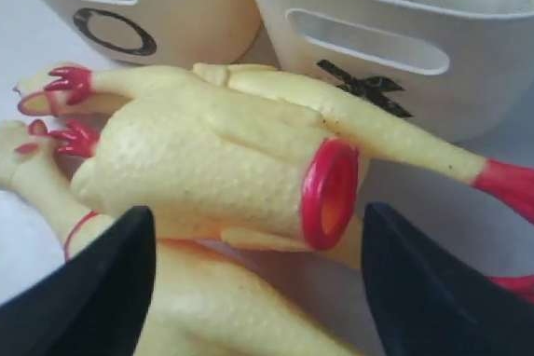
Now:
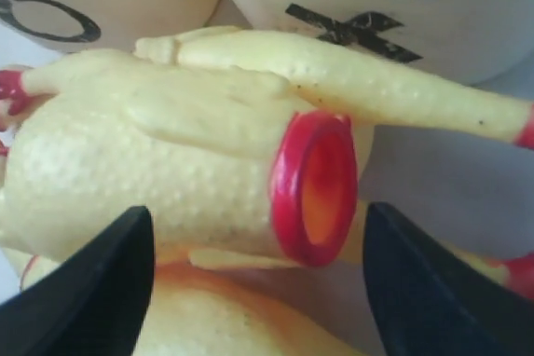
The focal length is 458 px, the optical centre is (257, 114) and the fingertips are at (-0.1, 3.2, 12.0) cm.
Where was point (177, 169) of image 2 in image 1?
[238, 163]
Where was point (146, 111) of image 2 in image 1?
[222, 119]
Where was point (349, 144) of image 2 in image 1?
[355, 168]
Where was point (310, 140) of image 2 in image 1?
[335, 158]
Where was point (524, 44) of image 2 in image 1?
[489, 120]
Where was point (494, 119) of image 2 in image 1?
[459, 166]
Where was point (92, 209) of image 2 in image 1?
[170, 182]
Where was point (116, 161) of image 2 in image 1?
[193, 151]
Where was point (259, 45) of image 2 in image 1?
[297, 85]
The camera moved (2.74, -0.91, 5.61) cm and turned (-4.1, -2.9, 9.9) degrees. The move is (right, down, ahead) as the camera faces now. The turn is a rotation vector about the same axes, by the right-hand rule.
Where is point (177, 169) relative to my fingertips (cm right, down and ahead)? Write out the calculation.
Same point in image 1: (238, 163)
Lens distortion: small
Without the rotation = (238, 163) rotated by (4.1, 2.9, -9.9) degrees = (267, 131)
Disparity in x = 267 - 177 = 90 px
Pixels from centre = 267 - 257 = 10 px
Depth = (focal length × move right - pixels from centre × move ahead) / disparity = (458 × 2.74 - 10 × 5.61) / 90 = (1254.92 - 56.1) / 90 = 1198.82 / 90 = 13.3 cm
Right of the camera = (x - centre x) × depth / focal length = (177 - 257) × 13.3 / 458 = -2.3 cm
Down from the camera = (y - centre y) × depth / focal length = (169 - 114) × 13.3 / 458 = 1.6 cm
From the fingertips = (right, down, depth) - fingertips = (-2.3, 1.6, 13.3) - (-0.1, 3.2, 12.0) = (-2.2, -1.6, 1.3) cm
Would the fingertips close on that exact spot? no
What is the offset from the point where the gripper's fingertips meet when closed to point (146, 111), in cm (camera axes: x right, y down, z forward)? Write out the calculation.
Same point in image 1: (222, 119)
Lens distortion: small
Without the rotation = (222, 119) rotated by (4.1, 2.9, -9.9) degrees = (244, 90)
Disparity in x = 244 - 146 = 98 px
Pixels from centre = 244 - 257 = -13 px
Depth = (focal length × move right - pixels from centre × move ahead) / disparity = (458 × 2.74 - (-13) × 5.61) / 98 = (1254.92 - (-72.93)) / 98 = 1327.85 / 98 = 13.5 cm
Right of the camera = (x - centre x) × depth / focal length = (146 - 257) × 13.5 / 458 = -3.3 cm
Down from the camera = (y - centre y) × depth / focal length = (111 - 114) × 13.5 / 458 = -0.1 cm
From the fingertips = (right, down, depth) - fingertips = (-3.3, -0.1, 13.5) - (-0.1, 3.2, 12.0) = (-3.2, -3.3, 1.5) cm
Would the fingertips close on that exact spot? no
